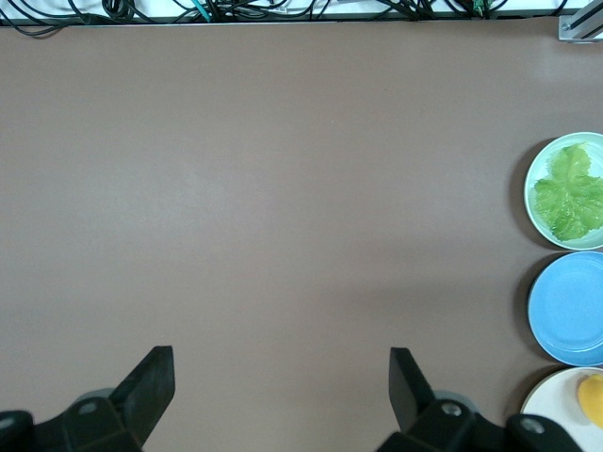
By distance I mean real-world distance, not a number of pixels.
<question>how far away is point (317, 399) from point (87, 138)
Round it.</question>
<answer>Approx. 60 centimeters.</answer>
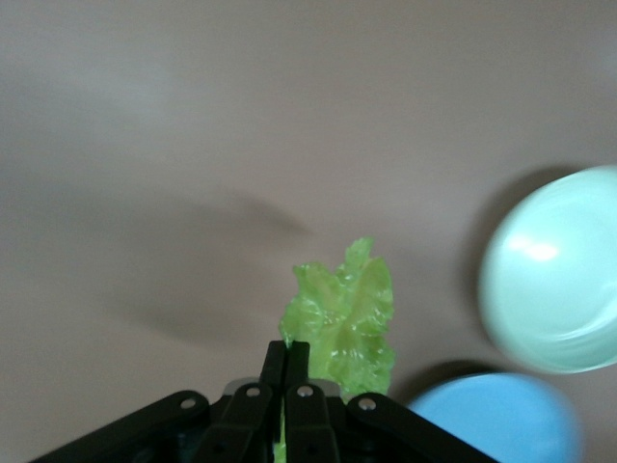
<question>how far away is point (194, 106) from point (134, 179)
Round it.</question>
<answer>Approx. 8 centimeters.</answer>
